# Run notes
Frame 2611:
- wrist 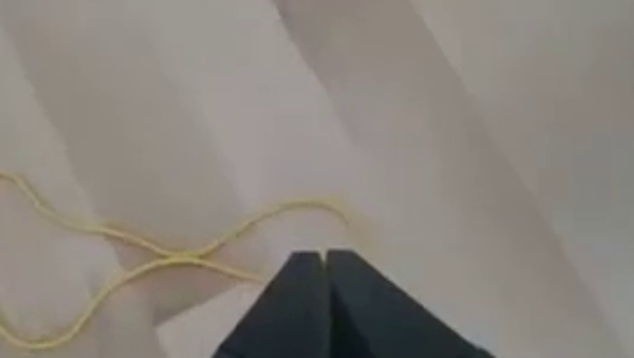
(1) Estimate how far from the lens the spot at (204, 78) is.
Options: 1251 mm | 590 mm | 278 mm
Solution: 278 mm
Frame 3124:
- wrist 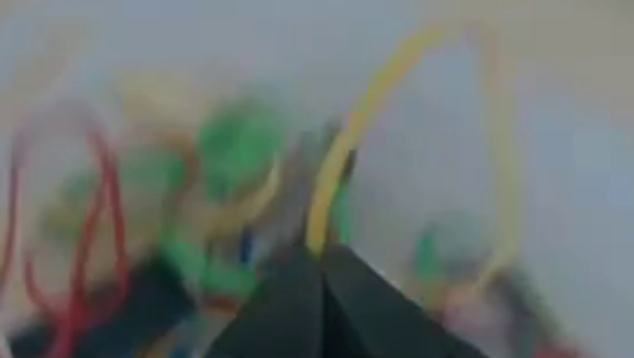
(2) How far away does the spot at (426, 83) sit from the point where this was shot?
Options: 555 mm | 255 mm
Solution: 255 mm
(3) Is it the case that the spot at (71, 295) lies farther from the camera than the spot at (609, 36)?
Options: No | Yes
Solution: No
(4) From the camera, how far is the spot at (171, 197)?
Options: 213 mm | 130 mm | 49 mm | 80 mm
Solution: 213 mm
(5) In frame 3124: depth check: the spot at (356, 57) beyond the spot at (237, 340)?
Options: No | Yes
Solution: Yes
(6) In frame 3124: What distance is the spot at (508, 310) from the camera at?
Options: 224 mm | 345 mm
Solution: 224 mm
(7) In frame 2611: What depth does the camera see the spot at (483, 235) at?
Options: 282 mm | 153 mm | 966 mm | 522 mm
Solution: 282 mm
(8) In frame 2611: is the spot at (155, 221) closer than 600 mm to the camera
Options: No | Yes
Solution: Yes
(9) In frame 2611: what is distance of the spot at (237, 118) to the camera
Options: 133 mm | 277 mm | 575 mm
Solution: 277 mm
